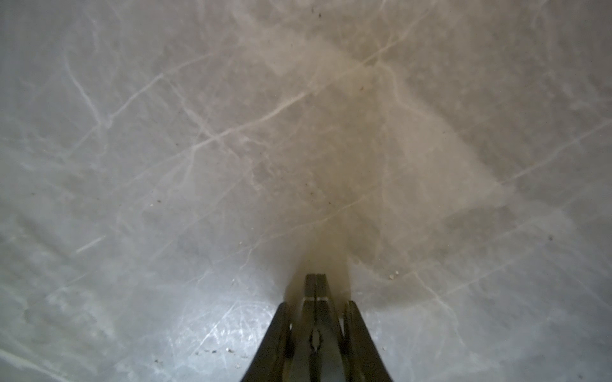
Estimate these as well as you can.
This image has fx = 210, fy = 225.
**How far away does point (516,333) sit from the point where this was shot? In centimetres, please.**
It's roughly 10.3 cm from the lens.

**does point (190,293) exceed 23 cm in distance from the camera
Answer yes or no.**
no

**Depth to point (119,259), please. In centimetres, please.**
It's 9.5 cm away.

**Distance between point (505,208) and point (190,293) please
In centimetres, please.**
It comes to 14.3 cm.

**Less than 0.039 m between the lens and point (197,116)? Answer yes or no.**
no

